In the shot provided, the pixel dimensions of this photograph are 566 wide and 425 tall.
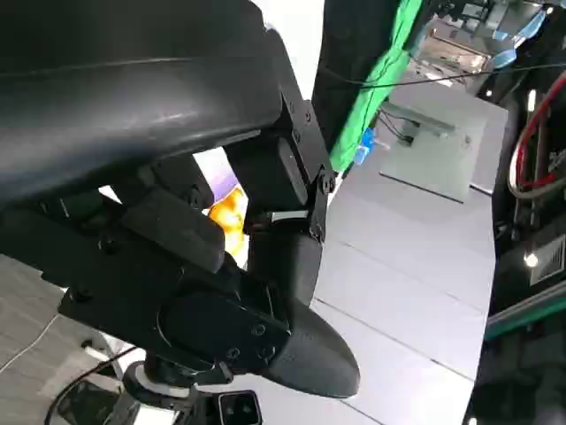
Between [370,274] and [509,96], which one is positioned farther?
[509,96]

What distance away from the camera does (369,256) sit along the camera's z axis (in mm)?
1773

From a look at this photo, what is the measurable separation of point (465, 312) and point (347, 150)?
119.6cm

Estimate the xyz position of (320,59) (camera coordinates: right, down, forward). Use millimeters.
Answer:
(79, -373, 837)

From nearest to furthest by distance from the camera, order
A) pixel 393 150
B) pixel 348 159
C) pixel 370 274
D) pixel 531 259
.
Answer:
1. pixel 348 159
2. pixel 393 150
3. pixel 370 274
4. pixel 531 259

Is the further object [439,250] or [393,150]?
[439,250]

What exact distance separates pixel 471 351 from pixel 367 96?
1.371 meters

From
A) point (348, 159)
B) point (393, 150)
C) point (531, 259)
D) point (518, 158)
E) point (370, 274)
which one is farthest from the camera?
point (518, 158)

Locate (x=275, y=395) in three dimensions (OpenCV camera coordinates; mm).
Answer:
(-49, 732, 1392)

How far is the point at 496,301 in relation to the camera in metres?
3.562

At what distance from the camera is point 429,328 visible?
163.2 centimetres

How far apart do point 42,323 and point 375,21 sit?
1.470m

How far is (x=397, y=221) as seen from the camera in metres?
1.905

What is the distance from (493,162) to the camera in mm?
2344

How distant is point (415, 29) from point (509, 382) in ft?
10.896

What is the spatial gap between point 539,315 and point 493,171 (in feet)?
5.329

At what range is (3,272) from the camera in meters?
1.038

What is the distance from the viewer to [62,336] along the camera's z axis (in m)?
1.412

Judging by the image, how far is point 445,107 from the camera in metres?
1.511

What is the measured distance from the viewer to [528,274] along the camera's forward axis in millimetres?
3323

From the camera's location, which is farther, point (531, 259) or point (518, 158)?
point (518, 158)

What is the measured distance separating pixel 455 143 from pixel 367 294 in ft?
2.558

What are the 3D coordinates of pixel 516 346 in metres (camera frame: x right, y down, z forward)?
(2.118, 1.232, 3.182)
